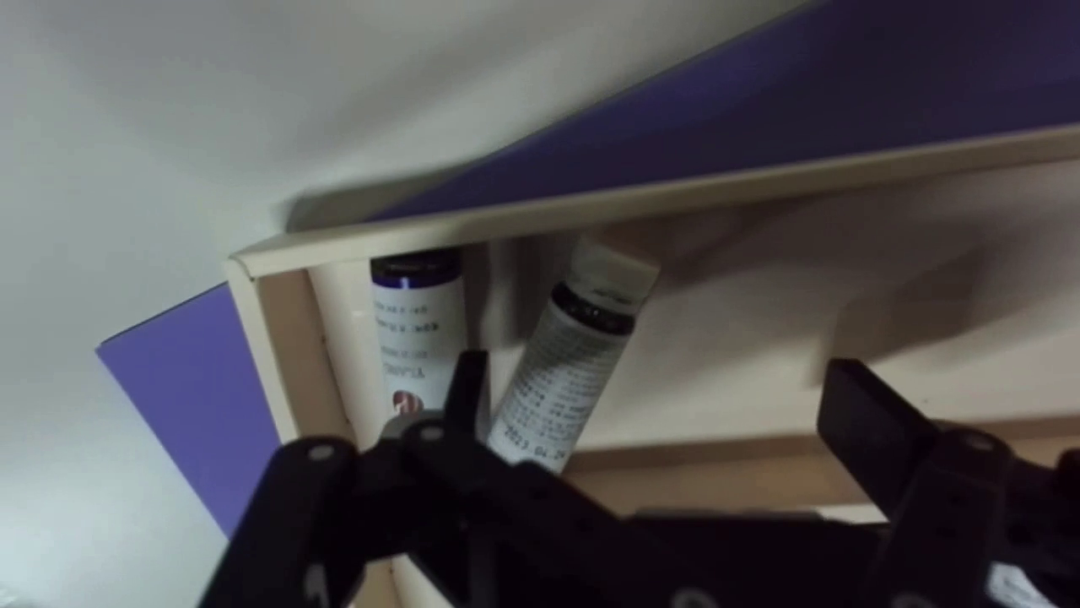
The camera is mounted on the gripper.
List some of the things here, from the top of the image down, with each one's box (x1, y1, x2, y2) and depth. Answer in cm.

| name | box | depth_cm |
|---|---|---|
| purple sheet | [375, 0, 1080, 219] | 14.9 |
| white shallow box | [226, 127, 1080, 512] | 16.1 |
| white cylindrical tube | [488, 234, 659, 473] | 15.3 |
| white cylindrical tube | [370, 249, 467, 414] | 15.6 |
| purple sheet | [97, 285, 278, 535] | 20.2 |

